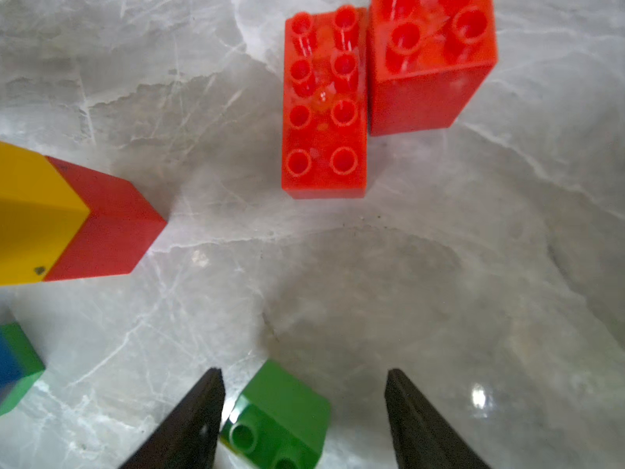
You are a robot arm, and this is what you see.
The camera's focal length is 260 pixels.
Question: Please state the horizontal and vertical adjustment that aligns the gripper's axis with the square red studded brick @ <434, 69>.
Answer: Right: 35 mm, up: 93 mm.

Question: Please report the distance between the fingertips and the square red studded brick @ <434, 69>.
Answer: 102 mm.

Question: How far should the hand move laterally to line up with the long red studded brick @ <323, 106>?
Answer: Right: 6 mm.

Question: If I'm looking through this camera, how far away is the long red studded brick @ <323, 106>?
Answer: 98 mm.

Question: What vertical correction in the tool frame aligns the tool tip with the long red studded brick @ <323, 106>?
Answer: Up: 84 mm.

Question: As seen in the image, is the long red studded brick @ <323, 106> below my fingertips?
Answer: No.

